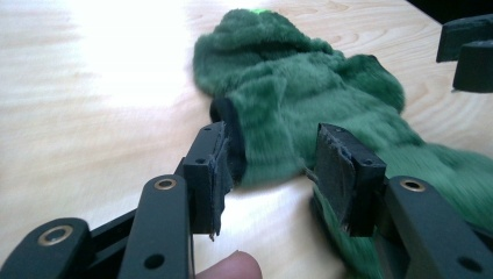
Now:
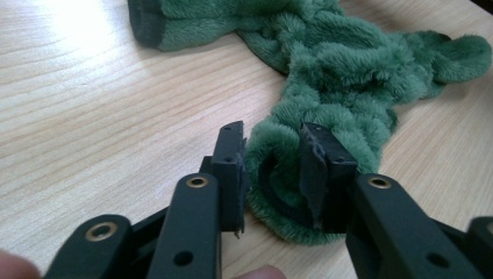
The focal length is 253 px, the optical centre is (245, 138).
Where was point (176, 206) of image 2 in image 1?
on the gripper
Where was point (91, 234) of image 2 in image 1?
on the gripper
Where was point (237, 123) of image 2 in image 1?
on the gripper
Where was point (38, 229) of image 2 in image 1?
out of view
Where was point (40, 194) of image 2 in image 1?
out of view
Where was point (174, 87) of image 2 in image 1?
[260, 237]
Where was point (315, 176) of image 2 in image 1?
on the gripper
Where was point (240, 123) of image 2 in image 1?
on the gripper
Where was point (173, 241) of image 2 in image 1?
on the gripper
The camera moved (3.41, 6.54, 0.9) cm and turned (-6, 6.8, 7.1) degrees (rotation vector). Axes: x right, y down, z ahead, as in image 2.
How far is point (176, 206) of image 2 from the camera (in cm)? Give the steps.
In image 1: it moves with the camera, so can't triangulate
Estimated depth ~ 6.0 cm
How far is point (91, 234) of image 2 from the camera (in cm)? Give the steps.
In image 1: it moves with the camera, so can't triangulate
Estimated depth ~ 5.5 cm
